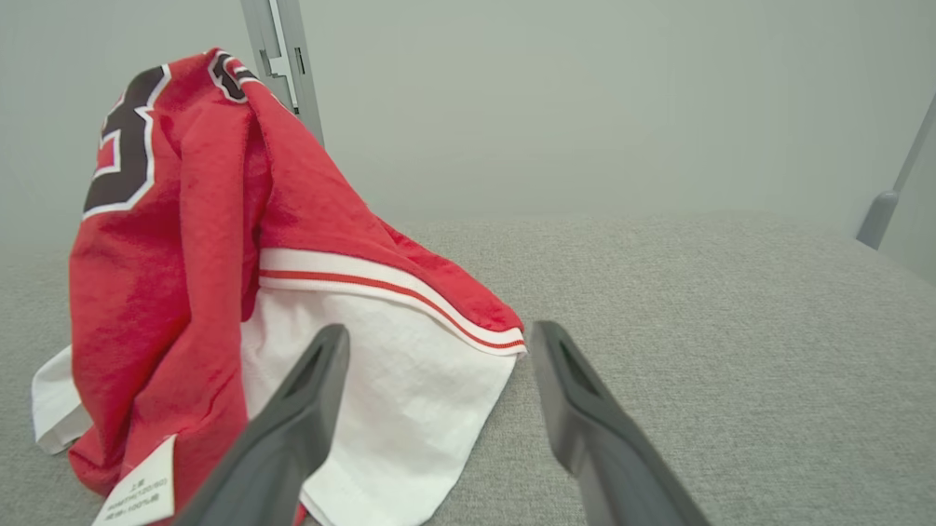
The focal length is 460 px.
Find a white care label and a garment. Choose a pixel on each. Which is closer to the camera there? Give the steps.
White care label: at (140, 503), depth ≈ 15.1 cm
Garment: at (235, 251), depth ≈ 18.1 cm
Comparison: 15.1 < 18.1
Closer to the camera: white care label
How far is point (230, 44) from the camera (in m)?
0.654
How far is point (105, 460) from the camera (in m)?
0.191
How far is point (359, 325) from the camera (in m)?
0.201
